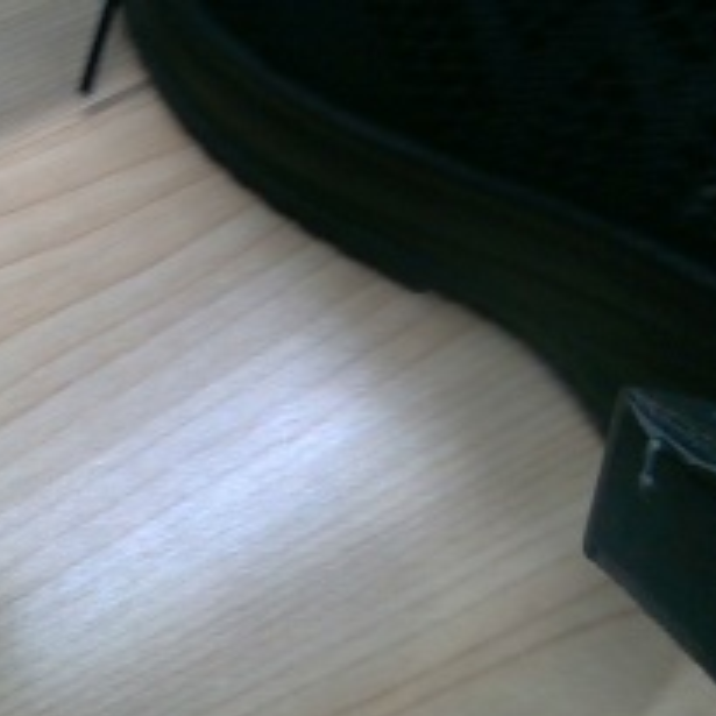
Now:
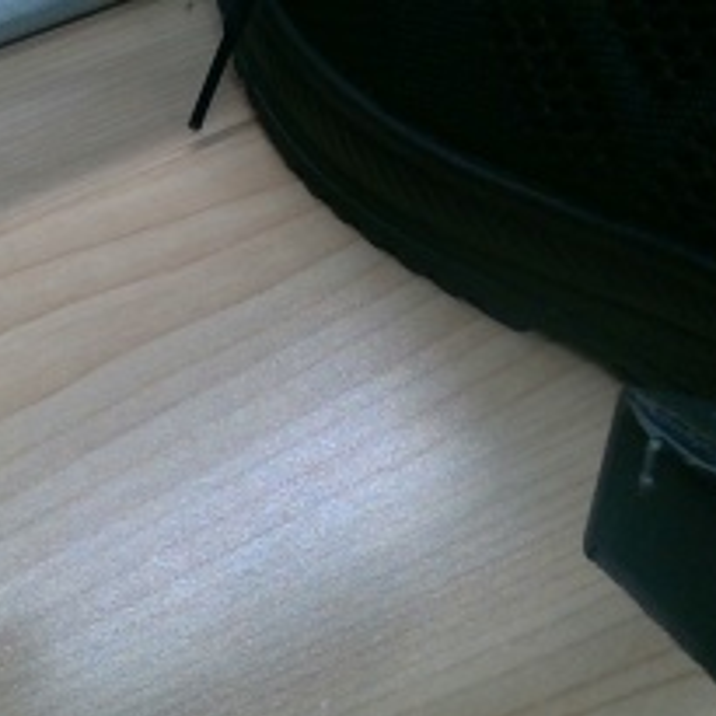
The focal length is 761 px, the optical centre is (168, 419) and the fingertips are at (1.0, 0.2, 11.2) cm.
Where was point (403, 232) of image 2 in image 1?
[299, 195]
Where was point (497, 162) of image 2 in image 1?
[381, 119]
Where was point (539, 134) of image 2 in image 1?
[417, 89]
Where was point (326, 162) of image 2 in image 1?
[219, 125]
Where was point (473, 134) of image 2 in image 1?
[356, 91]
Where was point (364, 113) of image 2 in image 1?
[250, 72]
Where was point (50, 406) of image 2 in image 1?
out of view
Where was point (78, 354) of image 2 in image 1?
out of view
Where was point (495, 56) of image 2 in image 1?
[370, 9]
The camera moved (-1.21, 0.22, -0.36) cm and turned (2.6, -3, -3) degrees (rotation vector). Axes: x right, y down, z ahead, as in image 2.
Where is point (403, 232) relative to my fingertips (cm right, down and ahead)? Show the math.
Same point in image 1: (299, 195)
Lens distortion: small
With the camera's turn undone = (299, 195) rotated by (-2.6, 3, 3) degrees = (349, 238)
Disparity in x = 349 - 403 = -54 px
Pixels from centre = 349 - 168 = 181 px
Depth = (focal length * move right - pixels from centre * move ahead) / disparity = (761 * (-1.21) - 181 * (-0.36)) / (-54) = (-920.81 - (-65.16)) / (-54) = -855.65 / (-54) = 15.8 cm
Right of the camera = (x - centre x) * depth / focal length = (403 - 168) * 15.8 / 761 = 4.9 cm
Down from the camera = (y - centre y) * depth / focal length = (232 - 419) * 15.8 / 761 = -3.9 cm
From the fingertips = (right, down, depth) - fingertips = (4.9, -3.9, 15.8) - (1.0, 0.2, 11.2) = (3.9, -4.1, 4.6) cm
Between the fingers? no
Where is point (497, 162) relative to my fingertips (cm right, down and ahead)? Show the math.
Same point in image 1: (381, 119)
Lens distortion: small
With the camera's turn undone = (381, 119) rotated by (-2.6, 3, 3) degrees = (435, 166)
Disparity in x = 435 - 497 = -62 px
Pixels from centre = 435 - 168 = 267 px
Depth = (focal length * move right - pixels from centre * move ahead) / disparity = (761 * (-1.21) - 267 * (-0.36)) / (-62) = (-920.81 - (-96.12)) / (-62) = -824.69 / (-62) = 13.3 cm
Right of the camera = (x - centre x) * depth / focal length = (497 - 168) * 13.3 / 761 = 5.7 cm
Down from the camera = (y - centre y) * depth / focal length = (162 - 419) * 13.3 / 761 = -4.5 cm
From the fingertips = (right, down, depth) - fingertips = (5.7, -4.5, 13.3) - (1.0, 0.2, 11.2) = (4.7, -4.7, 2.1) cm
Between the fingers? no
